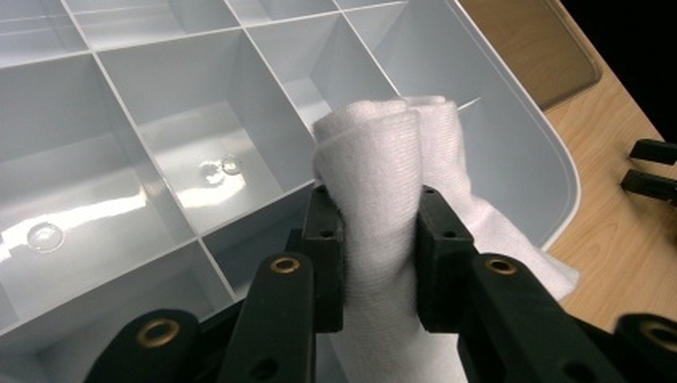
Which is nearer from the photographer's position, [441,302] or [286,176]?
[441,302]

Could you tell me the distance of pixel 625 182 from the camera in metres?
0.43

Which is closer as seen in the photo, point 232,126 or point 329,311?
point 329,311

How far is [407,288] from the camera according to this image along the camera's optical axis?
0.291ft

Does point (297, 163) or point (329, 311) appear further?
point (297, 163)

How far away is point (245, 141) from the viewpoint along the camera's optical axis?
0.867ft

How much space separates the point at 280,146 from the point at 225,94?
0.212 ft

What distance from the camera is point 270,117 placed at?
23.4cm

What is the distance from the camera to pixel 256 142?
0.26 metres

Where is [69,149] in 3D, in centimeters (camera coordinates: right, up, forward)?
(-16.7, 2.6, 21.3)

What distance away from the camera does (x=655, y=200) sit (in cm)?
44.9

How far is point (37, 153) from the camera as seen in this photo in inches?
8.04

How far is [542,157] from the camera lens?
0.26 metres

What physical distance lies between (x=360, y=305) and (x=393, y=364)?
0.061ft

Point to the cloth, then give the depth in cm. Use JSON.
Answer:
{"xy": [384, 184], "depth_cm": 8.6}

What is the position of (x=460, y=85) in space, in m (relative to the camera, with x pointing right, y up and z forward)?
(0.102, 0.089, 0.290)

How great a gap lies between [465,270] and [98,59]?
0.649 feet

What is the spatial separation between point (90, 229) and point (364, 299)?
19.1cm
